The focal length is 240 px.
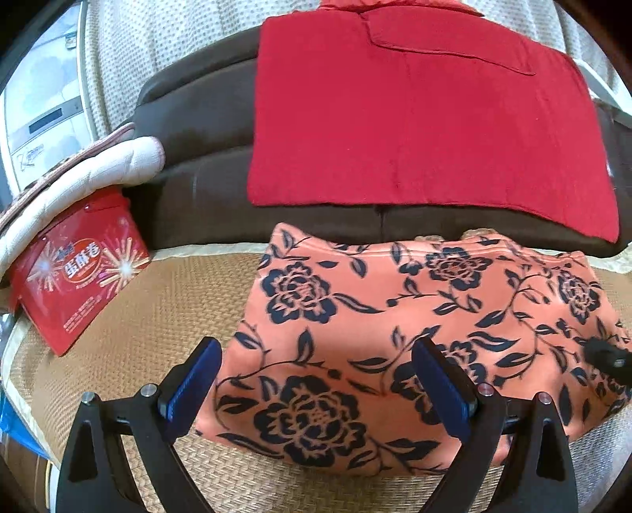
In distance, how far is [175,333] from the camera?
0.244 meters

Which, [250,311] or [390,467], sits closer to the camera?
[390,467]

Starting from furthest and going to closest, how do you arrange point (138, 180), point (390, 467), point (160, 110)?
point (160, 110)
point (138, 180)
point (390, 467)

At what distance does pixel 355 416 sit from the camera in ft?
0.459

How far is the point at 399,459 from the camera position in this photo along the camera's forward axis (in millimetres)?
112

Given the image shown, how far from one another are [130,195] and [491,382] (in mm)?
656

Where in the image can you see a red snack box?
(79, 272)

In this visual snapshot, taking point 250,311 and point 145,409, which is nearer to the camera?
point 145,409

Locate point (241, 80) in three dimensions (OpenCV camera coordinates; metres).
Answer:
(-0.148, -0.388, 0.364)

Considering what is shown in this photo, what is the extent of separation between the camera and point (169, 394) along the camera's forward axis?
0.066 m

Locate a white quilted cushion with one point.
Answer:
(87, 173)

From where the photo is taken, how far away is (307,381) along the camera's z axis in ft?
0.533

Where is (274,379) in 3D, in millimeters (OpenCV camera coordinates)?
(-29, 81, 166)

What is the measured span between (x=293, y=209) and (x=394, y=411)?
1.064 feet

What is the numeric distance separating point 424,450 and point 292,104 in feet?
1.575

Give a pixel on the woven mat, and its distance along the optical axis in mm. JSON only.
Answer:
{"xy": [130, 339], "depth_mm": 243}

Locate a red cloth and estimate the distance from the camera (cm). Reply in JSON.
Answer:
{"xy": [419, 118], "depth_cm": 30.7}

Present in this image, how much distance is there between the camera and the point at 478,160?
0.953 ft

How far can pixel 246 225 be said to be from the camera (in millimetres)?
406

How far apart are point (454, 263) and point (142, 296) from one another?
44.3cm

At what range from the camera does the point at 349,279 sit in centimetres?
25.3
